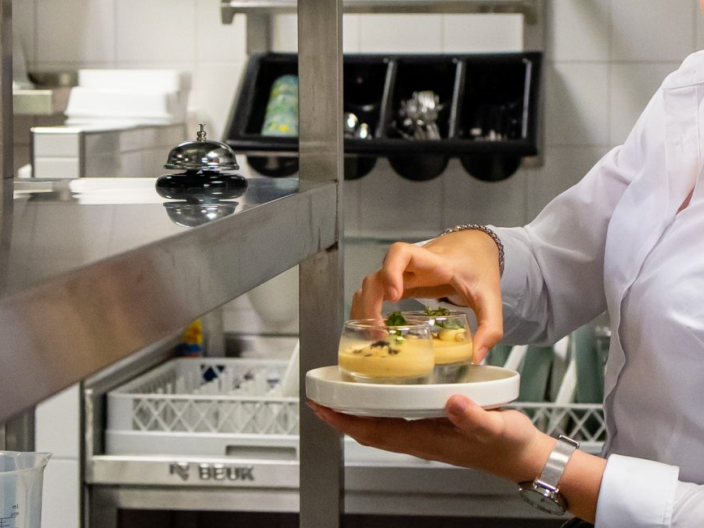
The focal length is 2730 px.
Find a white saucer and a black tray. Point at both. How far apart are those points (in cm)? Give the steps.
White saucer: at (408, 395), depth ≈ 245.2 cm
Black tray: at (379, 98), depth ≈ 438.4 cm
Offset across the image ≈ 36.6 cm
Depth offset = 438.4 − 245.2 = 193.2 cm
Straight-line distance = √(offset across the image² + depth offset²) = √(36.6² + 193.2²) = 196.6 cm
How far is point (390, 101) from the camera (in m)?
4.279
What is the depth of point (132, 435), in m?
4.024
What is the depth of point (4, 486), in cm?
248.4
